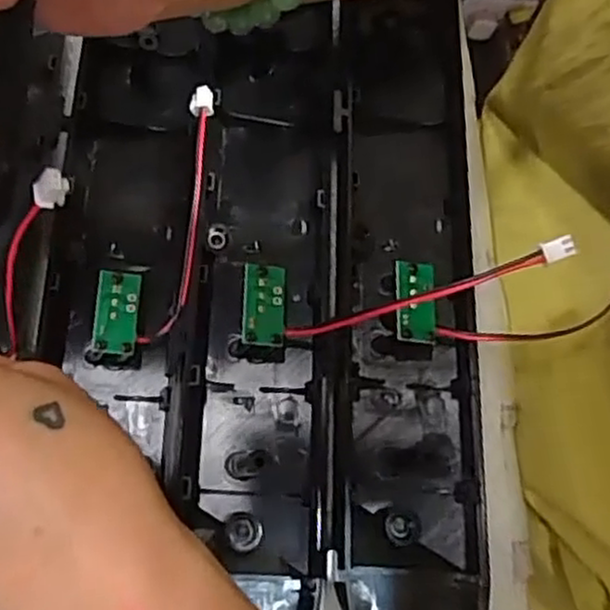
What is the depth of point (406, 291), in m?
0.230
